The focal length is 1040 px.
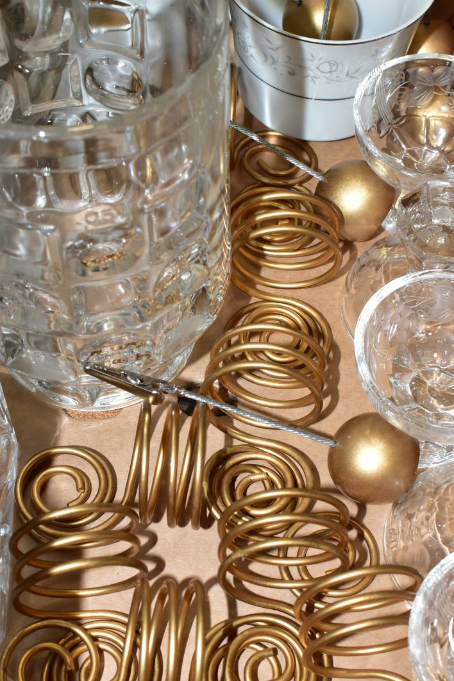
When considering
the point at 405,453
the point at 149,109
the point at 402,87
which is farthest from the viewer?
the point at 402,87

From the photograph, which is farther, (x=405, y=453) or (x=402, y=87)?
(x=402, y=87)

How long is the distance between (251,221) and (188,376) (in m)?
0.08

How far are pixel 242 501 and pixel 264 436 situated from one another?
68mm

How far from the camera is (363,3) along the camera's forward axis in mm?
598

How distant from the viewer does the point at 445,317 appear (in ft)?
1.61

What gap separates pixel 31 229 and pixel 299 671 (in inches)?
7.9

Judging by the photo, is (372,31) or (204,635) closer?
(204,635)

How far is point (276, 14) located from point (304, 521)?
0.31 meters

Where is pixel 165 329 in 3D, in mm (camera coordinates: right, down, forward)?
(-26, -5, 451)

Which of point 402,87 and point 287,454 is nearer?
point 287,454

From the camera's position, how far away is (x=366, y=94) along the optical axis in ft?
1.71

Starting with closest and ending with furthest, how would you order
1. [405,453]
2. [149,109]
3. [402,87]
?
[149,109]
[405,453]
[402,87]

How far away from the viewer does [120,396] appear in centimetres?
48

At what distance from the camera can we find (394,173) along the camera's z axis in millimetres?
502

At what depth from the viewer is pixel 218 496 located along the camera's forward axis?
45cm

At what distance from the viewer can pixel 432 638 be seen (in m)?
0.38

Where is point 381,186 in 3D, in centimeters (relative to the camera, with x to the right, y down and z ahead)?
(8, -8, 53)

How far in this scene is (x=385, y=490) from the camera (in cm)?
44

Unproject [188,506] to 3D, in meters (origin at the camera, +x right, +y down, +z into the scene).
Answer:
(-0.02, 0.07, 0.45)

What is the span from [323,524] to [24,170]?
179 millimetres

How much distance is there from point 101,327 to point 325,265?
156 millimetres

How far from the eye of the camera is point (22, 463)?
471 mm
